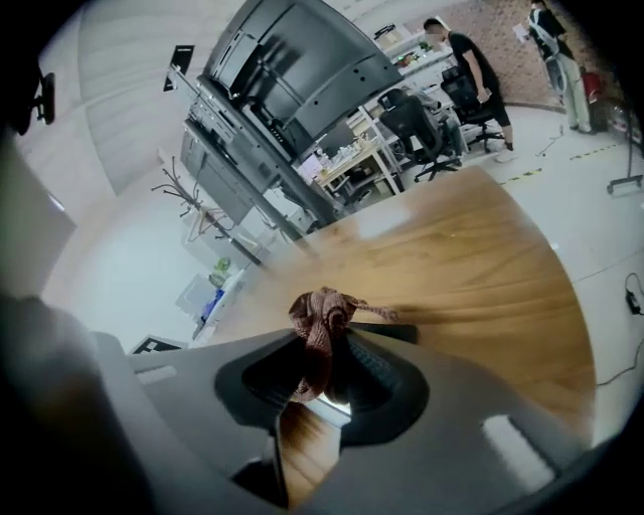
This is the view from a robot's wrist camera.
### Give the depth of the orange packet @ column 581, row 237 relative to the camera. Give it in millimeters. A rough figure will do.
I don't see an orange packet.

